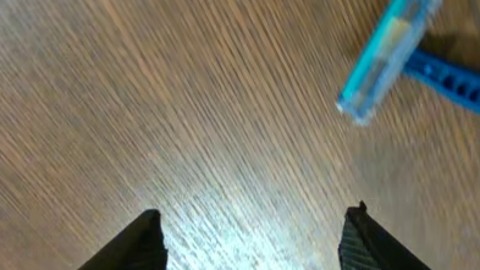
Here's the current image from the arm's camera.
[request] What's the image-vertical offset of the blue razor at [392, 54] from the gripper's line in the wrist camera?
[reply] 0.031 m up
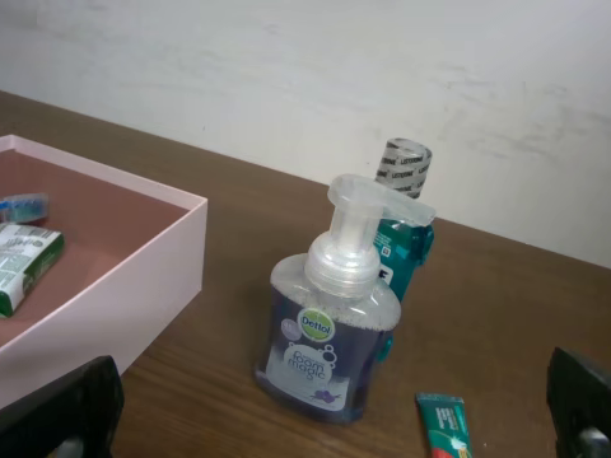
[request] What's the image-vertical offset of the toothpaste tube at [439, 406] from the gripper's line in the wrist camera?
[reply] 0.171 m down
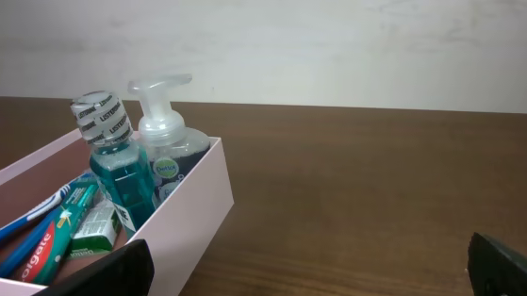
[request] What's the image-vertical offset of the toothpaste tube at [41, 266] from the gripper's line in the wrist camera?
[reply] 0.141 m down
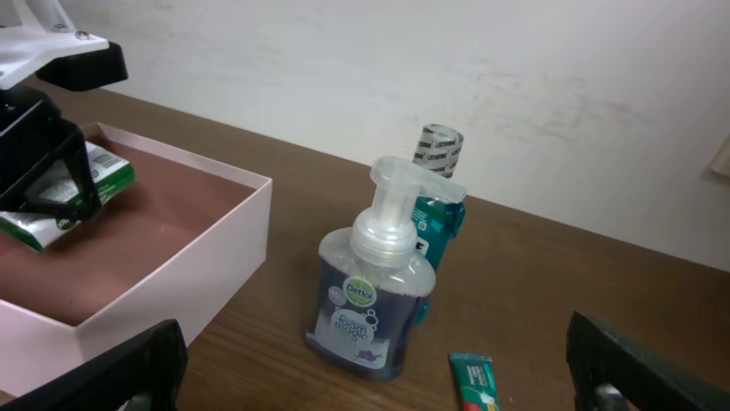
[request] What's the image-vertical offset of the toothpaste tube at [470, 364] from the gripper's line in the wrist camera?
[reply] 0.172 m down
